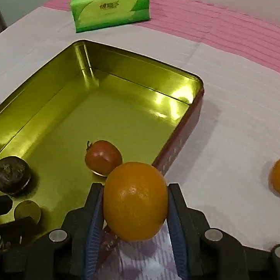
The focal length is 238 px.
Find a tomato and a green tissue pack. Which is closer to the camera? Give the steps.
Tomato: at (102, 157), depth: about 20.5 cm
Green tissue pack: at (111, 8), depth: about 35.7 cm
Compare the depths: 20.5 < 35.7
Closer to the camera: tomato
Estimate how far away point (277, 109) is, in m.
0.247
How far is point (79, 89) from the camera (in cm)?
29.4
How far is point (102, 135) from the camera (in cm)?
24.9
